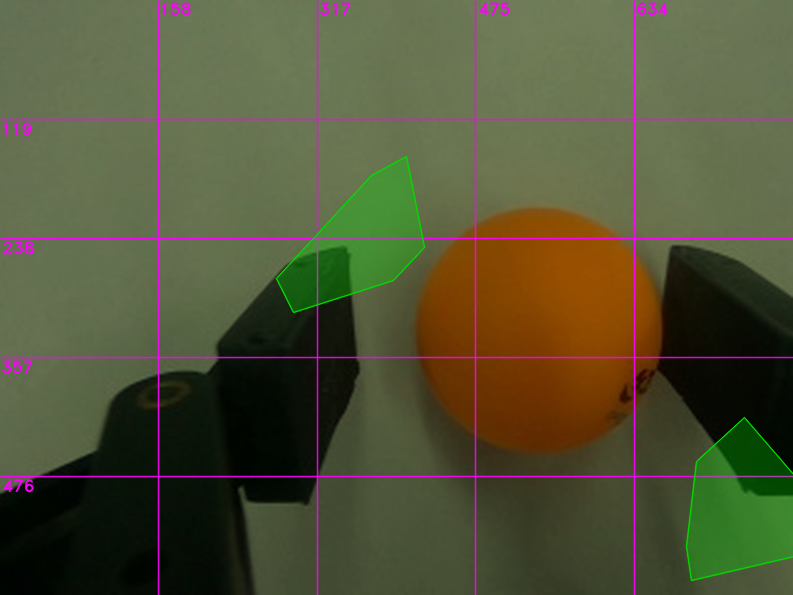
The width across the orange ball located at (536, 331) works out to 0.037 m.
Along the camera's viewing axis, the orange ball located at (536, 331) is 0.075 m out.
